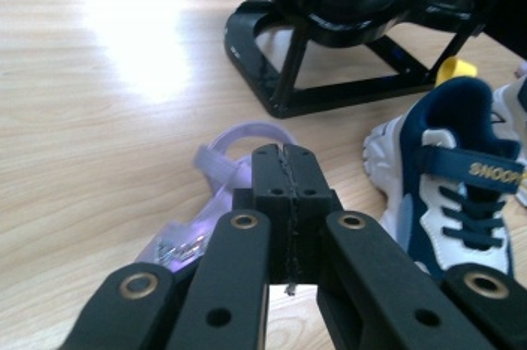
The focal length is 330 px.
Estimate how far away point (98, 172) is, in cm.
25.1
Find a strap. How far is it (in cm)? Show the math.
Pixel: (488, 172)
Edge pixels: (465, 181), (472, 151)
Apparent span = sqrt((472 - 465)^2 + (181 - 151)^2) = 31 px
Physical span: about 1.9 cm
Distance = focal length * physical span / apparent span = 330 * 1.9 / 31 = 20.2 cm
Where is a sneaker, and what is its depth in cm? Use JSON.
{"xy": [445, 171], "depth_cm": 20.7}
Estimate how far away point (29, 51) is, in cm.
32.4
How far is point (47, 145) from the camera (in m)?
0.26
